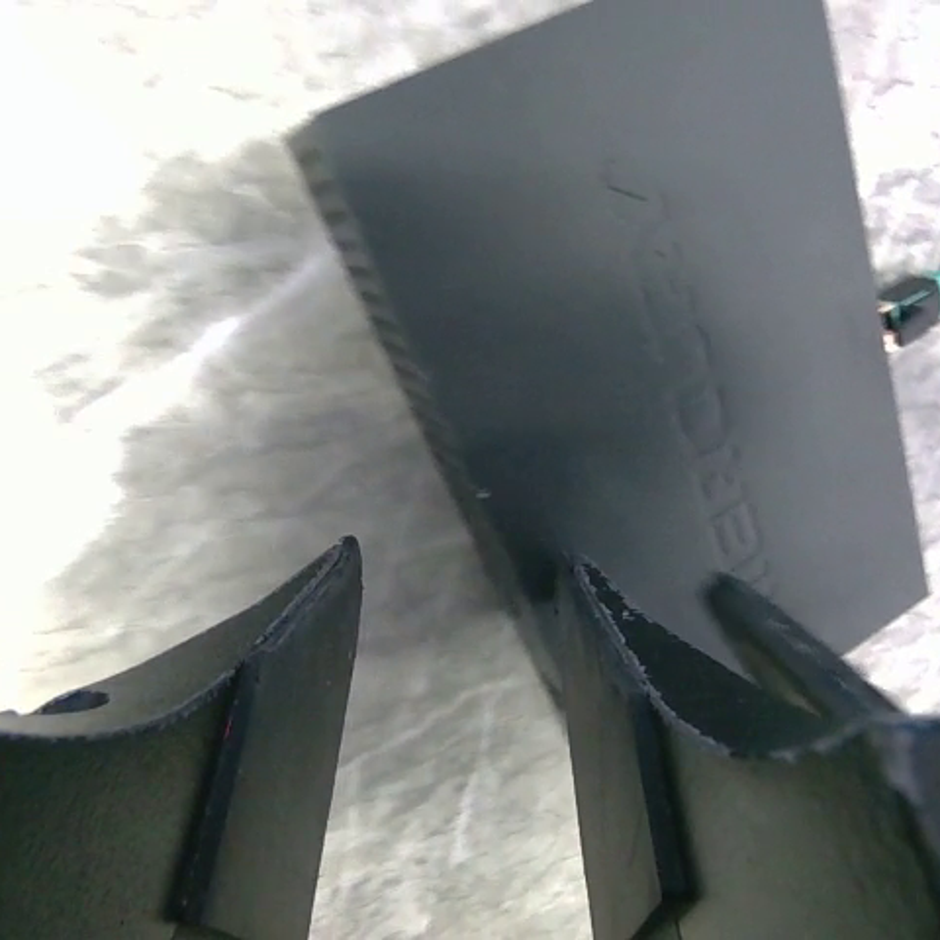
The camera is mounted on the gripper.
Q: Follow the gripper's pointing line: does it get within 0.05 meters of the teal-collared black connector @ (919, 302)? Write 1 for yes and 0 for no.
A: 0
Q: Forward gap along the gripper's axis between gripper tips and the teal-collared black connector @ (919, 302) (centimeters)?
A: I'd say 6.9 centimeters.
